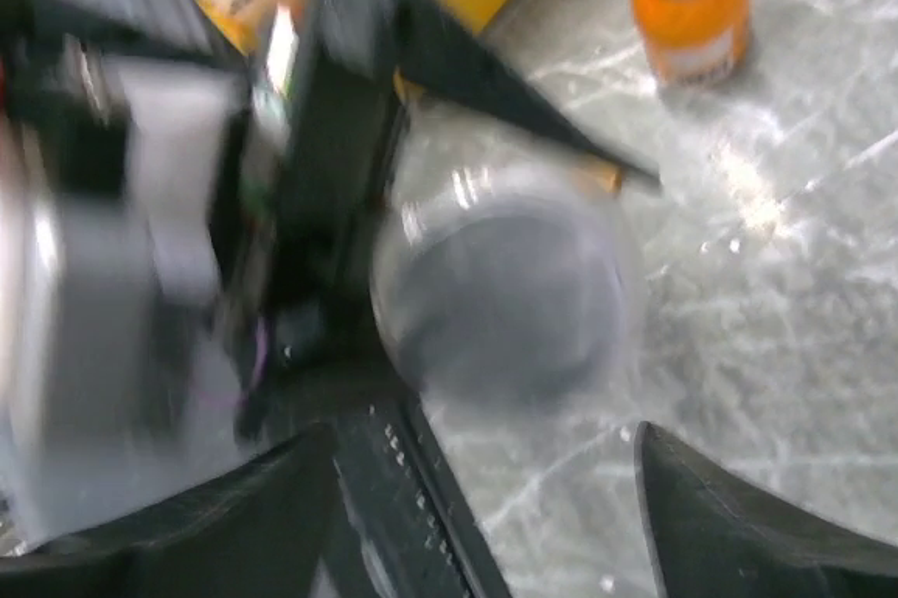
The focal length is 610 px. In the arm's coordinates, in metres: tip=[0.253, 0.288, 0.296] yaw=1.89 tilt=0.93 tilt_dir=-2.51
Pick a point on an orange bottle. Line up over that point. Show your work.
Orange bottle: pixel (695, 33)
Spot straight below the gripper: (664, 386)
Offset right in the image: about 0.026 m
Offset up in the image: about 0.195 m
Image right, in the arm's axes = (cos(yaw), sin(yaw)) = (cos(1.89), sin(1.89)) = (-0.314, 0.949)
Image up, in the arm's axes = (-sin(yaw), cos(yaw)) = (-0.949, -0.314)
Move = offset right * image right + offset up * image up = 0.026 * (-0.314, 0.949) + 0.195 * (-0.949, -0.314) = (-0.193, -0.037) m
Goal = tip + move = (0.253, 0.288) + (-0.193, -0.037) = (0.060, 0.251) m
Distance to move = sqrt((-0.193)^2 + (-0.037)^2) = 0.197 m
Lined up before the move (within 0.02 m)? 0.197 >= 0.02, so no
